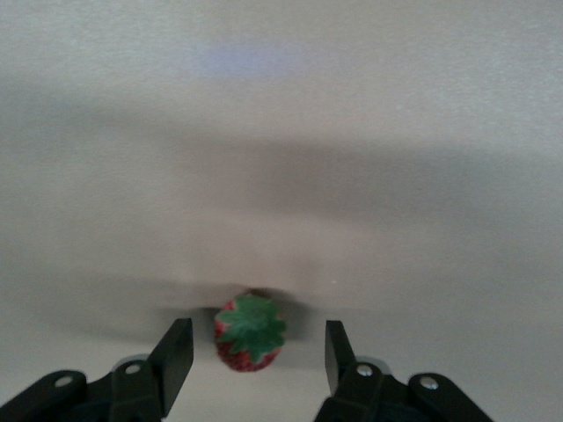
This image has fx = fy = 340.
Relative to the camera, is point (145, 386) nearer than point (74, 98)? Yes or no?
Yes.

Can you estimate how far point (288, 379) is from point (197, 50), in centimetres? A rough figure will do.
Around 16 cm.

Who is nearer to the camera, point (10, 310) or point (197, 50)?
Point (197, 50).

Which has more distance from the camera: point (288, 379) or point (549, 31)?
Point (288, 379).

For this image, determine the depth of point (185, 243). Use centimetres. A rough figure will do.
Around 15 cm.

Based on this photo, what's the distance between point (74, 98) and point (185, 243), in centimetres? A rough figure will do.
Around 7 cm.

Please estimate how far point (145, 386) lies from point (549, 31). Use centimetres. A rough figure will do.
Around 19 cm.

